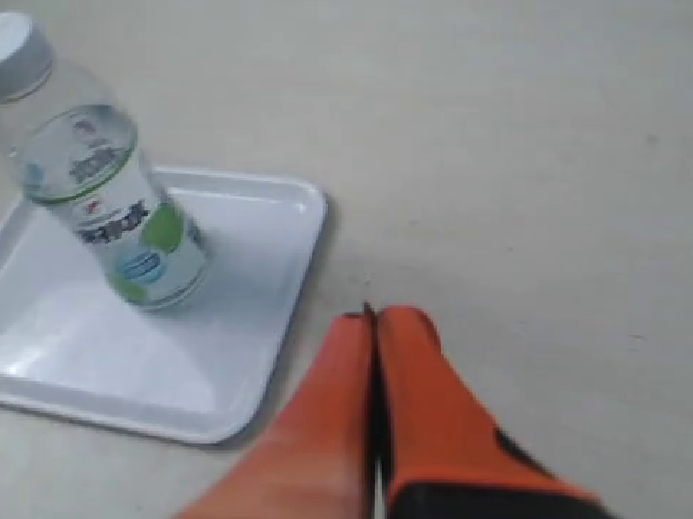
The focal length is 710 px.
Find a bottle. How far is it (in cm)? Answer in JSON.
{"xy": [66, 143], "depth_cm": 37.7}
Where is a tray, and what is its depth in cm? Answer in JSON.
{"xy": [35, 334], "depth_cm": 51.0}
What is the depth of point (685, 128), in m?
0.54
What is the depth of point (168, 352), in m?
0.49
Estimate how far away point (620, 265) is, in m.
0.48
